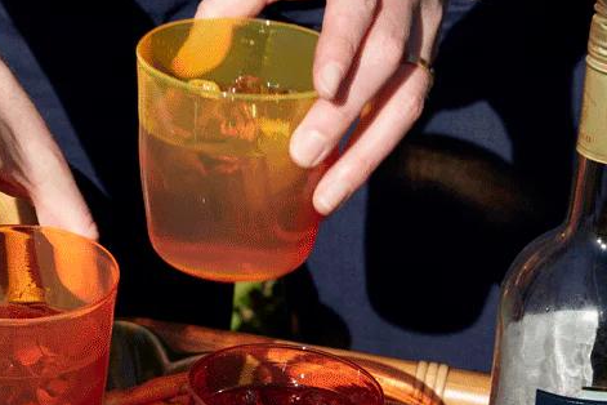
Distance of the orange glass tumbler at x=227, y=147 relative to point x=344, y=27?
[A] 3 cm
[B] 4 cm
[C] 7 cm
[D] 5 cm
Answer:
[C] 7 cm
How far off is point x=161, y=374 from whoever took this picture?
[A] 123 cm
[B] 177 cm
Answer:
[A] 123 cm
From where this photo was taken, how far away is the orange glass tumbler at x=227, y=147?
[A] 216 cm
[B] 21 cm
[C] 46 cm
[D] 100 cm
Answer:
[D] 100 cm
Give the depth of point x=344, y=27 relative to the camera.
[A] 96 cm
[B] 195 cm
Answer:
[A] 96 cm
